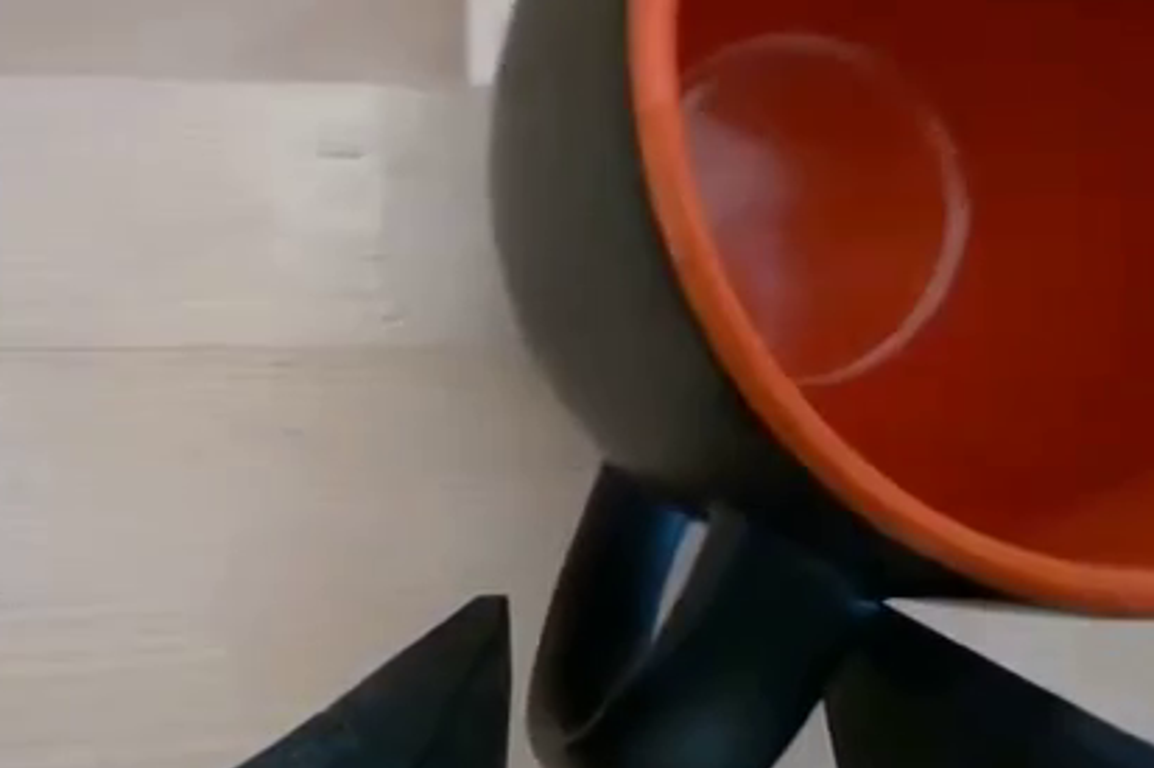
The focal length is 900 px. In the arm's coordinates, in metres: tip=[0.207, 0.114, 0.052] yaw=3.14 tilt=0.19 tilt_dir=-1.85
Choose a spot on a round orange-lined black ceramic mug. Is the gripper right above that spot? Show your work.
Round orange-lined black ceramic mug: at (990, 255)
Where the gripper would land: (670, 629)
Error right in the picture ≈ 0.048 m
Error up in the picture ≈ 0.046 m
Picture right, in the arm's axes = (cos(yaw), sin(yaw)) = (cos(3.14), sin(3.14)) = (-1.000, 0.002)
Picture up, in the arm's axes = (-sin(yaw), cos(yaw)) = (-0.002, -1.000)
Move = error right × picture right + error up × picture up = 0.048 × (-1.000, 0.002) + 0.046 × (-0.002, -1.000) = (-0.048, -0.046) m
Goal = tip + move = (0.207, 0.114) + (-0.048, -0.046) = (0.159, 0.068) m
Length of the move = √((-0.048)² + (-0.046)²) = 0.066 m
Lined up (within 0.02 m)? 0.066 ≥ 0.02, so no
